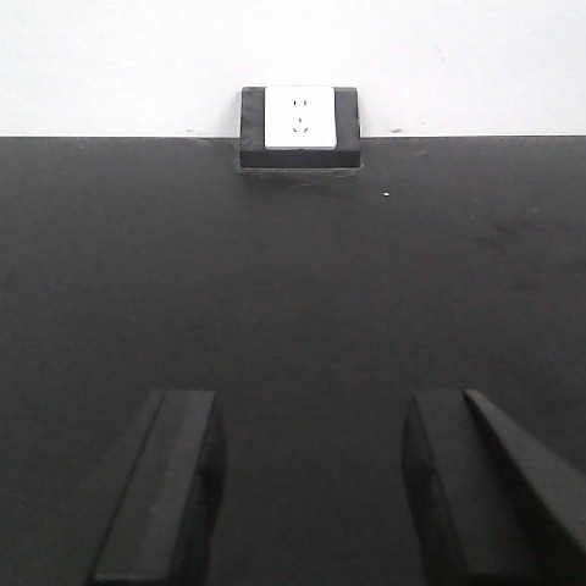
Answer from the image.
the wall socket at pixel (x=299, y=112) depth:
29.0 in
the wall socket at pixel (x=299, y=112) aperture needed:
3.3 in
